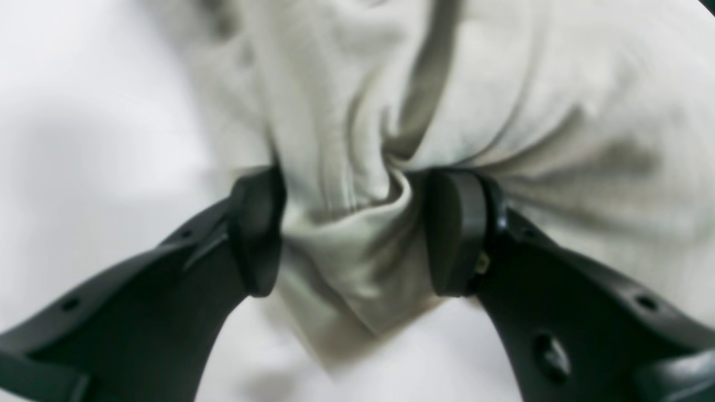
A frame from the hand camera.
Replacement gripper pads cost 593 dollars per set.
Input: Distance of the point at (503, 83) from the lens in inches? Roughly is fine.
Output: 4 inches.
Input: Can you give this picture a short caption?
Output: Black gripper pinching pale fabric
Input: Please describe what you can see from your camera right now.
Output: Two black gripper fingers reach in from the bottom of the view, with a bunched, creased piece of pale greyish cloth between them. The cloth spreads out towards the top and right, over a bright, plain surface. The picture is rather blurry.
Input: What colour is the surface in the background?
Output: It is white or very pale grey.
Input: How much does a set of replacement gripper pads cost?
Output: 593 dollars
